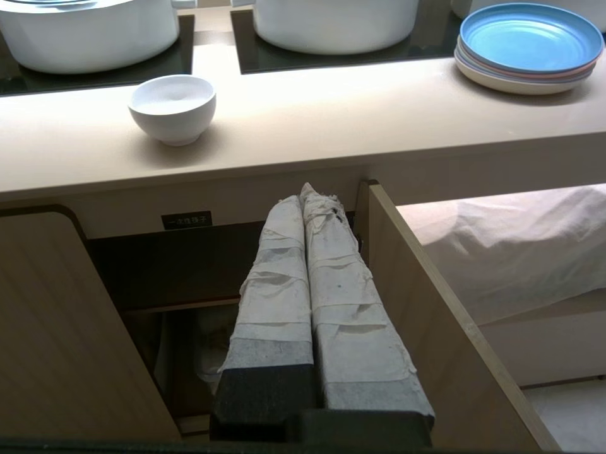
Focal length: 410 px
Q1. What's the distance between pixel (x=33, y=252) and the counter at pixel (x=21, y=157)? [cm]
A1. roughly 13 centimeters

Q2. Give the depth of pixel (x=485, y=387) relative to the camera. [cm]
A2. Its depth is about 37 centimeters.

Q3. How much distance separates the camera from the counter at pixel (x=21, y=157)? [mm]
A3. Approximately 512 millimeters.

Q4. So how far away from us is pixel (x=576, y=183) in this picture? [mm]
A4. Estimated at 641 millimeters.

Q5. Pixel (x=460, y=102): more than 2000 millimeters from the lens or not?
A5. Nope.

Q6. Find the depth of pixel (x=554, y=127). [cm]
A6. Pixel (x=554, y=127) sits about 59 centimeters away.

